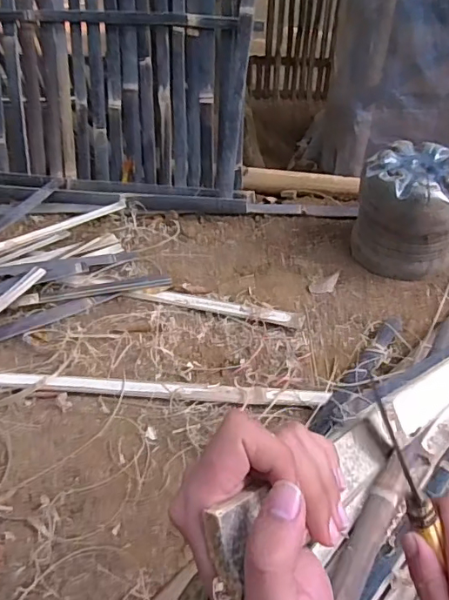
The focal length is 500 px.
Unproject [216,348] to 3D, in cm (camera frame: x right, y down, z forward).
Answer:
(-1.5, 9.9, 104.8)

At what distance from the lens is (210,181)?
1.406 m

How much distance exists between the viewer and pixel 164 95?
1.342 meters

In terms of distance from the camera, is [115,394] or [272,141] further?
[272,141]

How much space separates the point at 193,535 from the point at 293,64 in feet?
7.040

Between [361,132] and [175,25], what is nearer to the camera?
[175,25]

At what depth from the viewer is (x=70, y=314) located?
44.06 inches

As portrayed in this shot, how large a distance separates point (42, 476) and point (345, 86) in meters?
1.289

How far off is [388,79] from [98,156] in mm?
841

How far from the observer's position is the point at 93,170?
1.466 meters

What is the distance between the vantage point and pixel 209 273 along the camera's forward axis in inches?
47.85

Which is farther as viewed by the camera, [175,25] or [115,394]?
[175,25]

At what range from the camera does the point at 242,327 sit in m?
1.088

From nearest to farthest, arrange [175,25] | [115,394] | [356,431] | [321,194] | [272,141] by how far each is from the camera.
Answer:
[356,431] → [115,394] → [175,25] → [321,194] → [272,141]

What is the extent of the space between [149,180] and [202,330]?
0.557 metres

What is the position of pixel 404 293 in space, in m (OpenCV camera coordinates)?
(0.409, -0.017, 1.116)

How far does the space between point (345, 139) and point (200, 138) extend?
451 millimetres

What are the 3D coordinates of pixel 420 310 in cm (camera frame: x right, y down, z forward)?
(43.4, 2.2, 108.5)

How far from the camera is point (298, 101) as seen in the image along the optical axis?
2.156m

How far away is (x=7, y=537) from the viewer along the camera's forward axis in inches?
30.17

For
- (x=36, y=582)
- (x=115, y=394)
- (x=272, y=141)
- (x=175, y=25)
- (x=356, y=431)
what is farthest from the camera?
(x=272, y=141)

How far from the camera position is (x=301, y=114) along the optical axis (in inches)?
81.02

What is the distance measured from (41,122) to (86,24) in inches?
11.85
